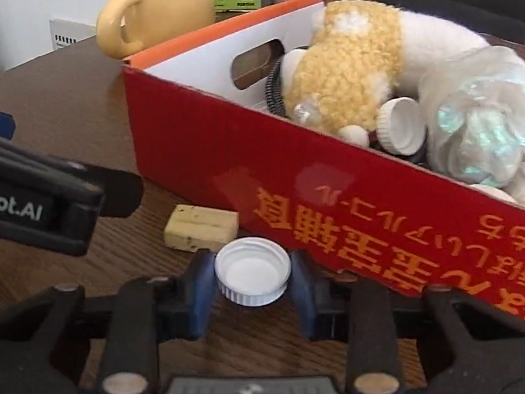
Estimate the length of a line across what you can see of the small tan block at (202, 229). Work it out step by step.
Actual size: about 3.4 cm
Opposite edges: (166, 225), (237, 234)
Apparent size = sqrt((237 - 166)^2 + (234 - 225)^2) = 72 px
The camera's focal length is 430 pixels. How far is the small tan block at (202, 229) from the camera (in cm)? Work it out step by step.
Depth = focal length * actual size / apparent size = 430 * 3.4 / 72 = 20.3 cm
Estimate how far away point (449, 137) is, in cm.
16.6
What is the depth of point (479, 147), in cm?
16.0
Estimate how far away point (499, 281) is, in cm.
13.4
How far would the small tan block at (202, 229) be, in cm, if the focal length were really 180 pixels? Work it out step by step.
Depth = focal length * actual size / apparent size = 180 * 3.4 / 72 = 8.5 cm
